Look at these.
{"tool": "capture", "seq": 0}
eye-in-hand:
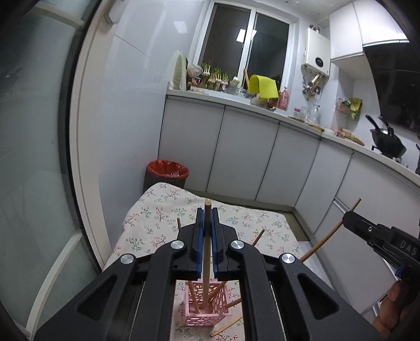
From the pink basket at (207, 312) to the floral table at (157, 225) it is 12.0 inches.
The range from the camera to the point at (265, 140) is 41.9 inches.
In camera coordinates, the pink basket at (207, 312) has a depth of 10.0 inches.
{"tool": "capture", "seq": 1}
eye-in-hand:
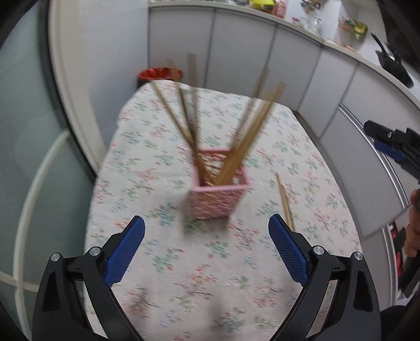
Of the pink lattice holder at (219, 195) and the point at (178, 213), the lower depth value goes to the pink lattice holder at (219, 195).
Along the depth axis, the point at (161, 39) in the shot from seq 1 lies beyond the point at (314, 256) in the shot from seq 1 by 26.0 inches.
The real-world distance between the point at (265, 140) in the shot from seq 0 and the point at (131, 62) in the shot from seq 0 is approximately 36.8 inches.
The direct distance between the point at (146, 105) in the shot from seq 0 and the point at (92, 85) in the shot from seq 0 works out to 22.9 inches.
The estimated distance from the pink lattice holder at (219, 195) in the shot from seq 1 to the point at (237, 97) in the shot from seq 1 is 19.2 inches.
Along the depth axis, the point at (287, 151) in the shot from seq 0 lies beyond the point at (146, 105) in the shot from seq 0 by 14.6 inches.
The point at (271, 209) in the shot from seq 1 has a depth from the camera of 11.7 inches.
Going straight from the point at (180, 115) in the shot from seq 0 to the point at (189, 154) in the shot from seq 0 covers 11.0 inches.
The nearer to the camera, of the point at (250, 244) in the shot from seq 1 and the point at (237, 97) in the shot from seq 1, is the point at (250, 244) in the shot from seq 1.
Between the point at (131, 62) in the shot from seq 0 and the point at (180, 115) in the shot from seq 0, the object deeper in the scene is the point at (180, 115) in the shot from seq 0.
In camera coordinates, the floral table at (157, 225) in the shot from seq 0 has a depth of 18.8 inches.
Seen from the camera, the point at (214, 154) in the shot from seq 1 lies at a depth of 9.7 inches.
